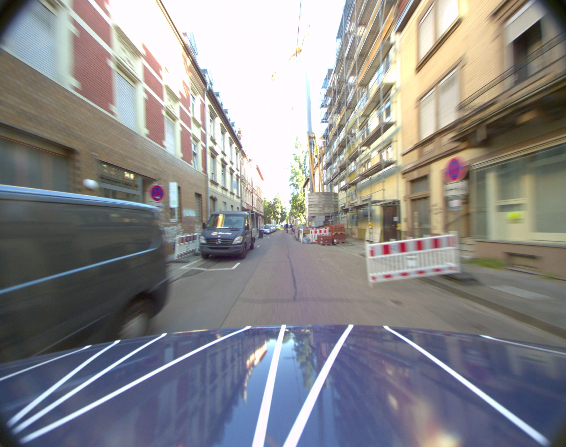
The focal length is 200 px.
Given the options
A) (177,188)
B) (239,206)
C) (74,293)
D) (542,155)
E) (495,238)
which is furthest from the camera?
(239,206)

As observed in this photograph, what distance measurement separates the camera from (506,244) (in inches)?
237

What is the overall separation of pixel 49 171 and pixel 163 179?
4.54 metres

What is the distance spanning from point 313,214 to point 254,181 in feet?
76.9

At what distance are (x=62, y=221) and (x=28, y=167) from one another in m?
5.39

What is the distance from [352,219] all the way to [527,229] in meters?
13.0

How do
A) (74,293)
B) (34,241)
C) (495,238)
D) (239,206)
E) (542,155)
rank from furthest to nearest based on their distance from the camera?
1. (239,206)
2. (495,238)
3. (542,155)
4. (74,293)
5. (34,241)

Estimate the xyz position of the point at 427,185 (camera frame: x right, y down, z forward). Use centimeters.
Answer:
(634, -179, 877)

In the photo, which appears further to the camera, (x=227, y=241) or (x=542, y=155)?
(x=227, y=241)

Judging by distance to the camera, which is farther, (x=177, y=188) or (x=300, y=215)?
(x=300, y=215)

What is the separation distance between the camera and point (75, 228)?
1867mm

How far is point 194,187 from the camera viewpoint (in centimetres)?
1298

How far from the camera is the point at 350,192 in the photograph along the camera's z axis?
18614 millimetres

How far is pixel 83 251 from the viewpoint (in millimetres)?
1873

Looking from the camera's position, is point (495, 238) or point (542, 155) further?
point (495, 238)

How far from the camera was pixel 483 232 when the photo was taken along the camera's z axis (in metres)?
6.92

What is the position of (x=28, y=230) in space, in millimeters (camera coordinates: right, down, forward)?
(-1950, 36, 1514)

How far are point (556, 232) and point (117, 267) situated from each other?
9246 mm

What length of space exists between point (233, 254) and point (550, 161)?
32.6 feet

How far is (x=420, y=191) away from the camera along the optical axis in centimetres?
920

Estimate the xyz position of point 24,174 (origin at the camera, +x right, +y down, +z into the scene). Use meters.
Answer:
(-6.14, -1.20, 4.70)

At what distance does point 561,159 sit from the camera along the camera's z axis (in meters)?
4.95

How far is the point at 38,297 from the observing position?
150 centimetres
